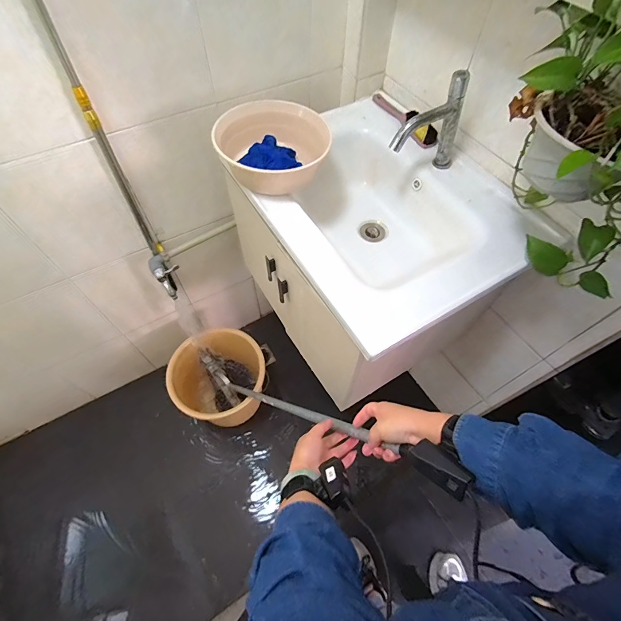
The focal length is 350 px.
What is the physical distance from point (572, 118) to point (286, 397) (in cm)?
136.5

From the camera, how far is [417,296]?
63.0 cm

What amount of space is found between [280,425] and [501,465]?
1.084 metres

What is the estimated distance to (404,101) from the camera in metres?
0.882

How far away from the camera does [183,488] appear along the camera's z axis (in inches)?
48.76

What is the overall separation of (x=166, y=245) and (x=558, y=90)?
0.926 meters

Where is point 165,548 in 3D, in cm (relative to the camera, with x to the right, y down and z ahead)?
(-48.2, 79.1, 115.3)

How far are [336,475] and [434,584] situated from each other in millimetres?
896

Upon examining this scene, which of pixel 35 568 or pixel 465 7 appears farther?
pixel 35 568

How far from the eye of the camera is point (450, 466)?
38.7 centimetres

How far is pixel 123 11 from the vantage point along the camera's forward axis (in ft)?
1.941

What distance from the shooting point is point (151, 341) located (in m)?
1.318

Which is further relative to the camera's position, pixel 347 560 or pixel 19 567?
pixel 19 567

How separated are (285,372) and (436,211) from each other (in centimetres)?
102.2

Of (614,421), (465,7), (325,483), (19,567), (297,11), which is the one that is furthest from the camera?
(614,421)

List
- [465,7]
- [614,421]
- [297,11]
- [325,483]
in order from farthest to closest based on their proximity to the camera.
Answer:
[614,421], [297,11], [465,7], [325,483]

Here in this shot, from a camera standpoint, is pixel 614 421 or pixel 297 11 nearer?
pixel 297 11

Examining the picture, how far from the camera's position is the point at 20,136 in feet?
2.062

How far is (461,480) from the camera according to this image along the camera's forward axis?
1.230 ft

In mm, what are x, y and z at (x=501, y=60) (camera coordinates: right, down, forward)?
(359, -471, 656)

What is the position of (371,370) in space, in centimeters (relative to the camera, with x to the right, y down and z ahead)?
(16.4, 16.2, 93.7)

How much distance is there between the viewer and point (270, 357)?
60.57 inches

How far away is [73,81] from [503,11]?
0.747 m
